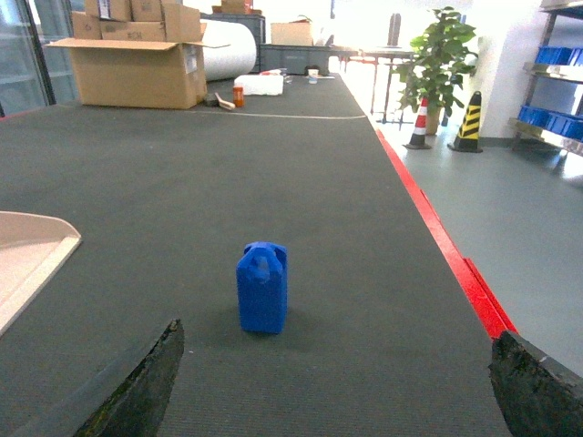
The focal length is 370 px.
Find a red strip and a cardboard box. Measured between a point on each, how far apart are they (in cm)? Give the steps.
Red strip: at (493, 316), depth ≈ 41.7 cm
Cardboard box: at (86, 25), depth ≈ 136.6 cm
Difference in the image plane ≈ 133.7 cm
Depth difference = 136.6 - 41.7 = 94.9 cm
Total distance = √(difference in the image plane² + depth difference²) = √(133.7² + 94.9²) = 164.0 cm
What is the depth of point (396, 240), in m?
0.576
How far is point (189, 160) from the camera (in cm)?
90.1
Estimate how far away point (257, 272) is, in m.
0.349
